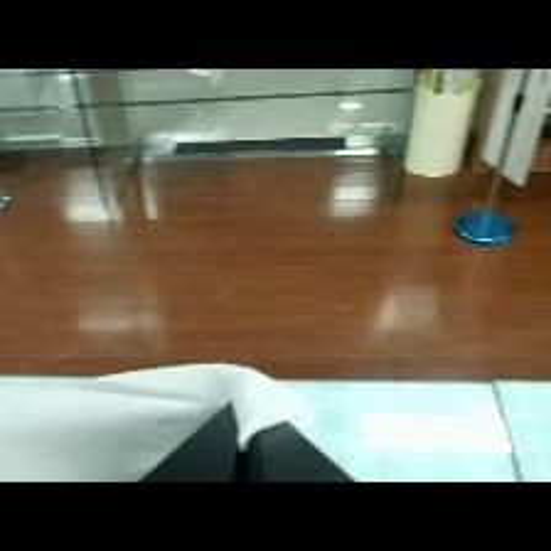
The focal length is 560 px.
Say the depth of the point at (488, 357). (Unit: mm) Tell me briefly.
About 733 mm from the camera.
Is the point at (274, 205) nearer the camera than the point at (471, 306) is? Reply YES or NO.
NO.
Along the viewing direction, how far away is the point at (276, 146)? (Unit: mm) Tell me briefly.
1274 mm.
